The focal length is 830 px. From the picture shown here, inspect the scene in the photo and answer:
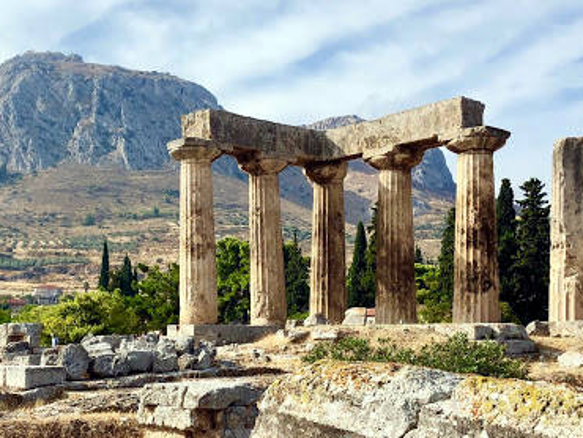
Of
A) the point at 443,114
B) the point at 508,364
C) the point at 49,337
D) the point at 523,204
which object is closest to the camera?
the point at 508,364

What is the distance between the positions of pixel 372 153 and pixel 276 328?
5684 mm

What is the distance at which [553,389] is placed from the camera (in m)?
4.60

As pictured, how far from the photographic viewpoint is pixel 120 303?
127 feet

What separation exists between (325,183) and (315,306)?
12.5 ft

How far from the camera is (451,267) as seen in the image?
47174 millimetres

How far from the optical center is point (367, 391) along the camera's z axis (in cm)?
538

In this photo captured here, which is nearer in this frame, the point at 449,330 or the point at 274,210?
the point at 449,330

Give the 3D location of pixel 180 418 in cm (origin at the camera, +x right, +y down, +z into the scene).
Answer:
(-133, 239, 972)

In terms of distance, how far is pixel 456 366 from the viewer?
1529cm

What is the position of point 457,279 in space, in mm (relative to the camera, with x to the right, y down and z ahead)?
(4388, 1613, 21994)

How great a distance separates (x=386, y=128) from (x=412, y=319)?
5487 mm

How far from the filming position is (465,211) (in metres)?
21.8

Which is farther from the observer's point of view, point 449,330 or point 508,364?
point 449,330

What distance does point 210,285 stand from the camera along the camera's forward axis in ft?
75.8

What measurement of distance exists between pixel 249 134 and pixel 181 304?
5235 mm

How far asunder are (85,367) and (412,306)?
1141 cm

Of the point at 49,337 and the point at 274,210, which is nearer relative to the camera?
the point at 274,210

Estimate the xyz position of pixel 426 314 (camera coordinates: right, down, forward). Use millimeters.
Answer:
(6769, 4805, 41650)

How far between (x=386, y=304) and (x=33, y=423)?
14471 mm

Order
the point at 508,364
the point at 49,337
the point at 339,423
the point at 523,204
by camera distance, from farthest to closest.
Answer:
the point at 523,204, the point at 49,337, the point at 508,364, the point at 339,423

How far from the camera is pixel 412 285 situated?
24269mm

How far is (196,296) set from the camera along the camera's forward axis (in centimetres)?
2283
